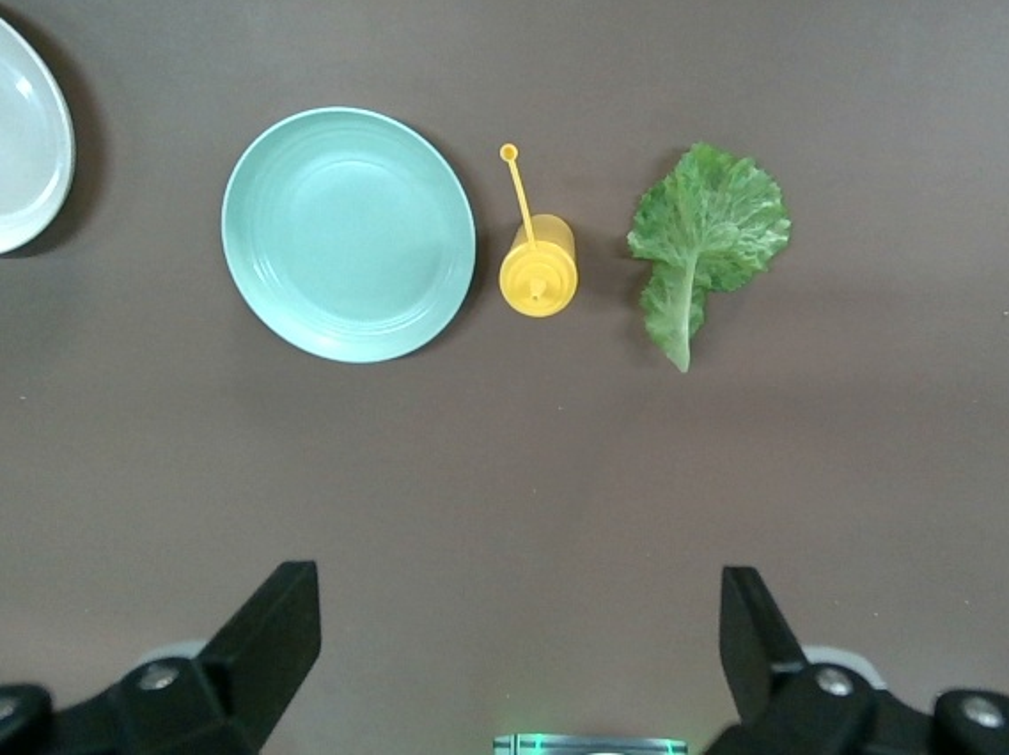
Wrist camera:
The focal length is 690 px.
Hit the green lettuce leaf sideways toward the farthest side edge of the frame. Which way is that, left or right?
left
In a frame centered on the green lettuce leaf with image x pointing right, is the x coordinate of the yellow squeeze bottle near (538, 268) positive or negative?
negative
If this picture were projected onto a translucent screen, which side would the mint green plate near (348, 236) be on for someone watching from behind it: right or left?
right
